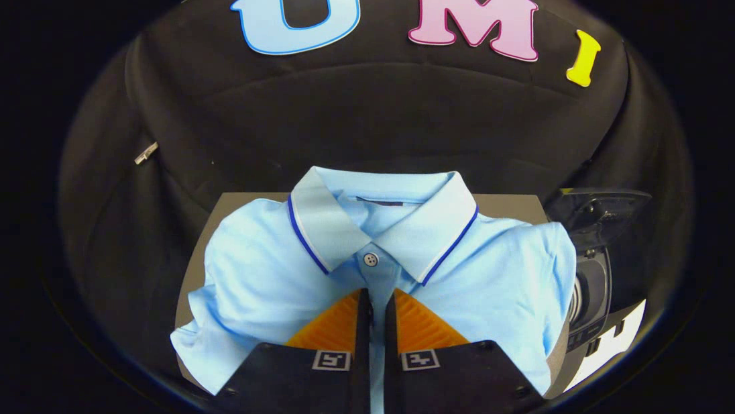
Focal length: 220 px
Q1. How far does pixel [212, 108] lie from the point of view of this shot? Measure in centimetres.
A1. 44.9 centimetres from the camera.

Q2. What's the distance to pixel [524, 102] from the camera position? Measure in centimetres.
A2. 44.7 centimetres, roughly.

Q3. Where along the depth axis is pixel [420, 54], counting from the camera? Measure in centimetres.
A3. Somewhere near 37.4 centimetres.

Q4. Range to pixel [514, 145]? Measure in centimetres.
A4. About 60.4 centimetres.

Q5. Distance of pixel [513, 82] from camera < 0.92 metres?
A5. yes

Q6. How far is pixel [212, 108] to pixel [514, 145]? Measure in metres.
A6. Around 1.011 metres, point to point.

